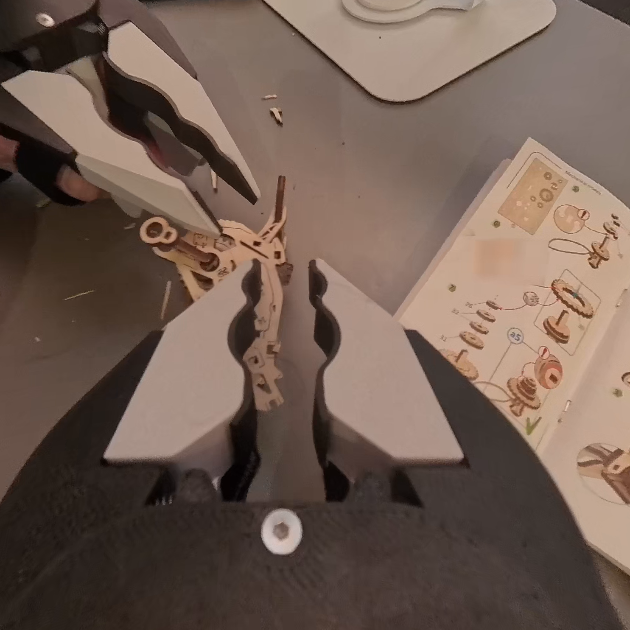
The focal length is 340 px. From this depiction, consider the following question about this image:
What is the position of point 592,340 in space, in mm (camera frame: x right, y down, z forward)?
(136, 11, 184)

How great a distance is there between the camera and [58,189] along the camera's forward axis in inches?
6.03

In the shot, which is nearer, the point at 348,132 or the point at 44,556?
the point at 44,556

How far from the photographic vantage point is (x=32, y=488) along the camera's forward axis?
0.055m

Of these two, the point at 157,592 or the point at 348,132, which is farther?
the point at 348,132

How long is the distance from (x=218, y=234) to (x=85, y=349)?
0.122m

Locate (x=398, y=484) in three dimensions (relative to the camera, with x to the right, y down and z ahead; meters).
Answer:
(0.015, 0.031, 0.066)

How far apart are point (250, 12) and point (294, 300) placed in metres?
0.301

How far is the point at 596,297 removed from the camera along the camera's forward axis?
188mm

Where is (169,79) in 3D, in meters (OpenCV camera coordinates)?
(-0.071, -0.115, 0.153)

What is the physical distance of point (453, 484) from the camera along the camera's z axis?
64 millimetres

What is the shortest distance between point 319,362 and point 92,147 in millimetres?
147

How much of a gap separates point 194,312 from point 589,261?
0.658 feet

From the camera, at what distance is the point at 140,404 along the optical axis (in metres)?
0.071

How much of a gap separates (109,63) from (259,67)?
0.172 m

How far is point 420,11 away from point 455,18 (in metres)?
0.028

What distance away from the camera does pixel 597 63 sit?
0.253 metres

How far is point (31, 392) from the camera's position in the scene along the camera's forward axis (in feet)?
0.632

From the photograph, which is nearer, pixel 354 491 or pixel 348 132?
pixel 354 491

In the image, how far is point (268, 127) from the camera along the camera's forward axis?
0.831ft

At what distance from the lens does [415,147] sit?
0.781 ft
